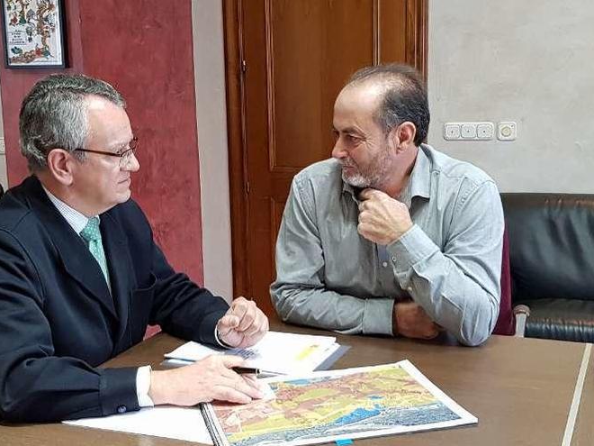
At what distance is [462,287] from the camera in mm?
1621

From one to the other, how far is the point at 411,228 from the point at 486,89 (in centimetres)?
210

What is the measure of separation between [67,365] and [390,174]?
0.94 meters

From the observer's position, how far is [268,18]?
149 inches

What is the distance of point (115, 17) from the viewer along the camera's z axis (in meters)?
3.10

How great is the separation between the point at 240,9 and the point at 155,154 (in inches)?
35.7

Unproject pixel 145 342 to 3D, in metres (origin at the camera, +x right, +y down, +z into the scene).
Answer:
(-0.33, 0.26, 1.66)

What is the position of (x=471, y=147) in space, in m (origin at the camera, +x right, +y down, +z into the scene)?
(0.82, -0.36, 3.61)

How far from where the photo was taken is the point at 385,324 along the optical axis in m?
1.68

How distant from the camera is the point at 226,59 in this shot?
3.93 meters

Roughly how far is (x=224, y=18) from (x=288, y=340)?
2.61 metres

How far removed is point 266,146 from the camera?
3.94m

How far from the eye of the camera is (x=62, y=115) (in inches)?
59.5

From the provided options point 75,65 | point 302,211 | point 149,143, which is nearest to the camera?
point 302,211

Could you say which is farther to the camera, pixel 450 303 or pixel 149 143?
pixel 149 143

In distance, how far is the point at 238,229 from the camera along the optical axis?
13.4 ft

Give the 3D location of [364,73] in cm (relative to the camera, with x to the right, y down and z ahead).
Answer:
(16, -37, 188)

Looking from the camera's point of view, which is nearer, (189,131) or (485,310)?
(485,310)

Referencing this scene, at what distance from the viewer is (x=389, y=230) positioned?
167 centimetres

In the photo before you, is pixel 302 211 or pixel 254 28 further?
pixel 254 28

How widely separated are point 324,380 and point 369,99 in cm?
74

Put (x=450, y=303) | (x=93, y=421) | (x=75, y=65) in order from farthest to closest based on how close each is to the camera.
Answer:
(x=75, y=65) > (x=450, y=303) > (x=93, y=421)

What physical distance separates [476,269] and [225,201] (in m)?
2.50
